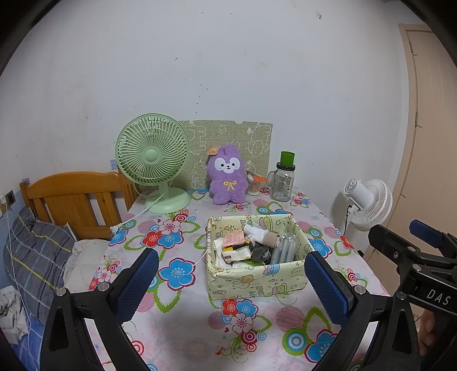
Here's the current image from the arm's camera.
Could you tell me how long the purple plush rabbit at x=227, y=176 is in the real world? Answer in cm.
22.1 cm
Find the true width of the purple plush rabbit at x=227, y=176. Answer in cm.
14.1 cm
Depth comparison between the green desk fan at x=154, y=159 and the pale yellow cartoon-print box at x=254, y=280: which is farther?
The green desk fan
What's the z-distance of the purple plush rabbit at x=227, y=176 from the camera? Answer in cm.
60.7 cm
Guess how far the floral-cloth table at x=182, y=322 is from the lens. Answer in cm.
25.0 cm
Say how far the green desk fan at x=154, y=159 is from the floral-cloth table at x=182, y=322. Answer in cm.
39.2 cm
